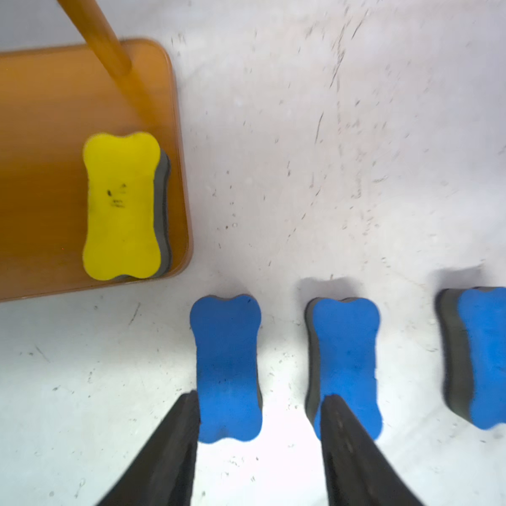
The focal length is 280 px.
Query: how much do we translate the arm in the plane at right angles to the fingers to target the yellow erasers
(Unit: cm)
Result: Left 7.1 cm / up 4.2 cm
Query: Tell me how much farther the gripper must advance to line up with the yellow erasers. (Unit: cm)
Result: 7.4 cm
